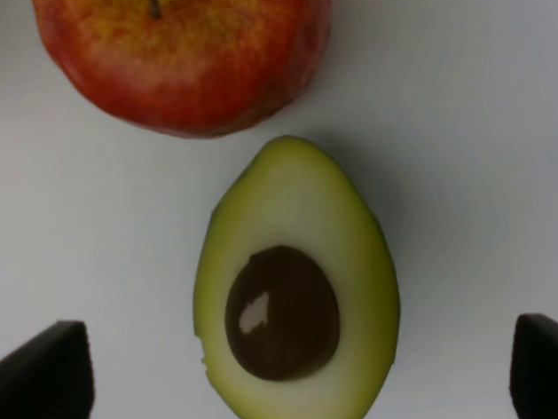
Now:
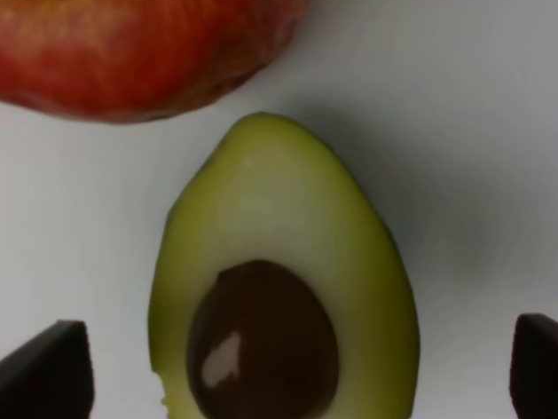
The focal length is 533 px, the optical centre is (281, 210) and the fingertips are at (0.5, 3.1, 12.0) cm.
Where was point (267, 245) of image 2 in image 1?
[288, 235]
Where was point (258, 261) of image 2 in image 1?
[281, 247]
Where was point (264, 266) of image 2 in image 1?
[285, 250]
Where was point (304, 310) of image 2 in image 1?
[313, 282]
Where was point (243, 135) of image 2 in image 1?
[272, 152]
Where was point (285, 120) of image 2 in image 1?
[304, 141]
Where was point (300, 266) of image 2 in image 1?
[312, 251]
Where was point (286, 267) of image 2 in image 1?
[301, 252]
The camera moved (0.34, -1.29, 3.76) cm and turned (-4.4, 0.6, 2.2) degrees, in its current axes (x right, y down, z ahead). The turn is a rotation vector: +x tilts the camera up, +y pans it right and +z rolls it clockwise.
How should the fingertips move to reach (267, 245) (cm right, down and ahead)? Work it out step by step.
In image 1: (288, 235)
Lens distortion: small
Corrected for the turn = (288, 235) rotated by (4.4, -0.6, -2.2) degrees = (283, 194)
Parallax in y = 194 - 245 = -51 px
Pixels from centre = 194 - 210 = -16 px
Depth = (focal length · move down - pixels from centre · move ahead) / parallax = (533 · (-1.29) - (-16) · 3.76) / (-51) = (-687.57 - (-60.16)) / (-51) = -627.41 / (-51) = 12.3 cm
Right of the camera = (x - centre x) · depth / focal length = (267 - 281) · 12.3 / 533 = -0.3 cm
Down from the camera = (y - centre y) · depth / focal length = (245 - 210) · 12.3 / 533 = 0.8 cm
From the fingertips = (right, down, depth) - fingertips = (-0.3, 0.8, 12.3) - (0.5, 3.1, 12.0) = (-0.8, -2.3, 0.3) cm
Is that point where the fingertips would close? no
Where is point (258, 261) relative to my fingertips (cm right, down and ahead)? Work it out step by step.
In image 1: (281, 247)
Lens distortion: small
Corrected for the turn = (281, 247) rotated by (4.4, -0.6, -2.2) degrees = (276, 206)
Parallax in y = 206 - 261 = -55 px
Pixels from centre = 206 - 210 = -4 px
Depth = (focal length · move down - pixels from centre · move ahead) / parallax = (533 · (-1.29) - (-4) · 3.76) / (-55) = (-687.57 - (-15.04)) / (-55) = -672.53 / (-55) = 12.2 cm
Right of the camera = (x - centre x) · depth / focal length = (258 - 281) · 12.2 / 533 = -0.5 cm
Down from the camera = (y - centre y) · depth / focal length = (261 - 210) · 12.2 / 533 = 1.2 cm
From the fingertips = (right, down, depth) - fingertips = (-0.5, 1.2, 12.2) - (0.5, 3.1, 12.0) = (-1.0, -1.9, 0.2) cm
Is that point where the fingertips would close? maybe
